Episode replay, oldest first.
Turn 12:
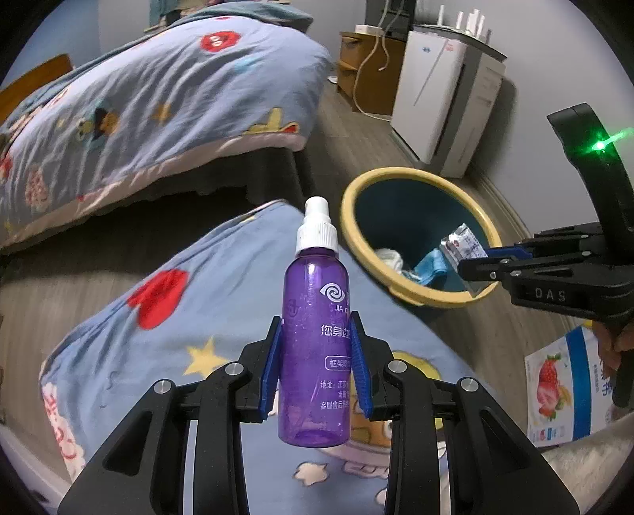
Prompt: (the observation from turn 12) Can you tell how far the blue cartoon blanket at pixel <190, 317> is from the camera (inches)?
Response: 9.8

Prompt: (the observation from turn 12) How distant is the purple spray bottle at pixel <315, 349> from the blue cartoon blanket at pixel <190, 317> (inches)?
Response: 8.4

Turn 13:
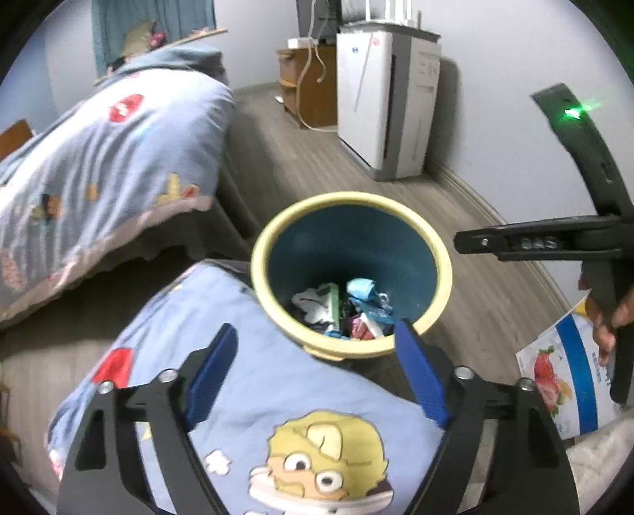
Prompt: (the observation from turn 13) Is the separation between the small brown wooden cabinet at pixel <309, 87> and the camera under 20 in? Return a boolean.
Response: false

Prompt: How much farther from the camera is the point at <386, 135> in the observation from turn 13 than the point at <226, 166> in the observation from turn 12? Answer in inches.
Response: 11.2

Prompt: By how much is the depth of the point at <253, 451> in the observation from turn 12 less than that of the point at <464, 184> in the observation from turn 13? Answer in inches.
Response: 22.9

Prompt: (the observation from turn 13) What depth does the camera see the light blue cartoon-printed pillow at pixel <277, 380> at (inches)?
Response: 9.3

